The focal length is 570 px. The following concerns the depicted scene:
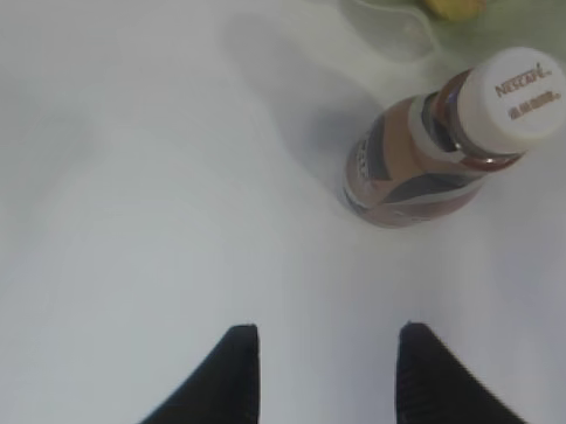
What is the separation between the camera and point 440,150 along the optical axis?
0.697ft

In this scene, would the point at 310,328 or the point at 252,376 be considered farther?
the point at 310,328

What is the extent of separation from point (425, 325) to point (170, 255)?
0.153 m

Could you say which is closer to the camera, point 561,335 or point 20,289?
point 20,289

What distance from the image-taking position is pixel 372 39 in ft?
1.162

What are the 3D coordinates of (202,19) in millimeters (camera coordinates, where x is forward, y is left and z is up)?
(345, 47, 114)

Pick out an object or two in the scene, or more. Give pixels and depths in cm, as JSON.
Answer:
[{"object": "coffee", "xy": [435, 158], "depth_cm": 21.9}]

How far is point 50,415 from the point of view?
12.17 inches

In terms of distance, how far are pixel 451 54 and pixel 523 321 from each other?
0.171 meters

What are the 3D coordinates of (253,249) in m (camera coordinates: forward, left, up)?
(0.331, 0.017, -0.021)

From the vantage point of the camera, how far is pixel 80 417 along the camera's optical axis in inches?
12.23

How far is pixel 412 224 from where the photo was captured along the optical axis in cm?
31.0

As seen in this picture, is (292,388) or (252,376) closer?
(252,376)

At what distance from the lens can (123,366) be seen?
31.6 centimetres

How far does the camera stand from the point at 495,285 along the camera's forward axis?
34.3cm

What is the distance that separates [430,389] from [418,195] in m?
0.170

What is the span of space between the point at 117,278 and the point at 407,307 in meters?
0.165

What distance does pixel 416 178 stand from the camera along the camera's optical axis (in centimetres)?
24.1
